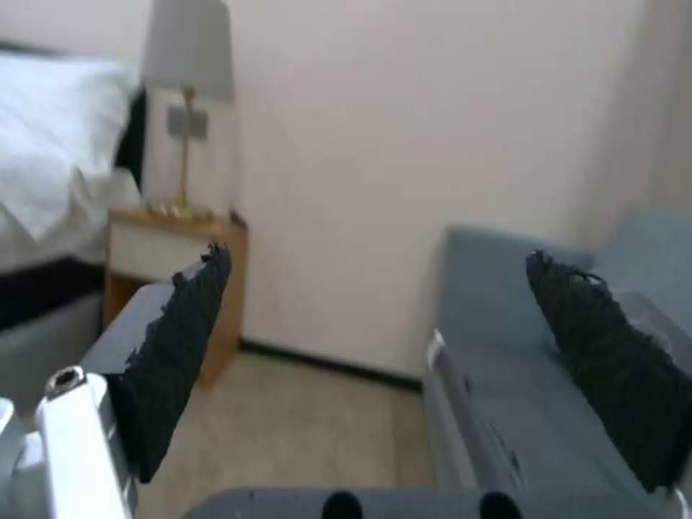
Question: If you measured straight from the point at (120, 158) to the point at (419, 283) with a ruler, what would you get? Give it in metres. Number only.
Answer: 1.28

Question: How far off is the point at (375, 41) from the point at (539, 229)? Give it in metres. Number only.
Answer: 0.87

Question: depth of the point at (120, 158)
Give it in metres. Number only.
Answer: 1.41

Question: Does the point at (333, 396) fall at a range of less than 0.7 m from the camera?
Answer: no

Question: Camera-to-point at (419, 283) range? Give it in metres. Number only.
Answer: 1.48

